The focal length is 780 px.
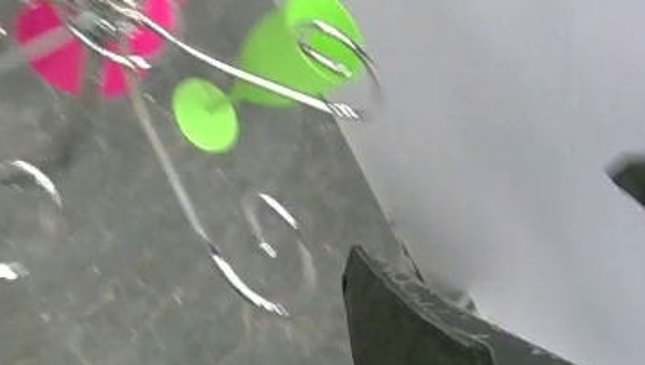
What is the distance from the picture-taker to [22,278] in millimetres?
546

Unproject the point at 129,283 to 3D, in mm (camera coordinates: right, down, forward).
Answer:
(-158, 82, 613)

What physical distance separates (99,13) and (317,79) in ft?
1.176

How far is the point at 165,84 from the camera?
71.6cm

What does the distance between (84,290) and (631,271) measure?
20.88 inches

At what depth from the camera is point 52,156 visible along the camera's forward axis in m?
0.600

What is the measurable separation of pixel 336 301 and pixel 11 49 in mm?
390

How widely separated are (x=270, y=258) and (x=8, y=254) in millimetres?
262

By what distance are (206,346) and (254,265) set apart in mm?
100

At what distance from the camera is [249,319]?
690mm

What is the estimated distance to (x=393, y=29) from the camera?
0.865 metres

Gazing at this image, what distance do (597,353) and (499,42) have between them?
33.8cm

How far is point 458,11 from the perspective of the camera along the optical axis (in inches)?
32.30

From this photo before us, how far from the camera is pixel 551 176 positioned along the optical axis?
0.827 metres

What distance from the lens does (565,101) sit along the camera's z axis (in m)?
0.793

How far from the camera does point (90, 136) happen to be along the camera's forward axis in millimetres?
634

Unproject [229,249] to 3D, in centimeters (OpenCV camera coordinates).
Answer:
(-8.7, 6.1, 70.2)

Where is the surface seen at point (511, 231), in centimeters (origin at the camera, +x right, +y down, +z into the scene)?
(19.4, 5.2, 87.1)
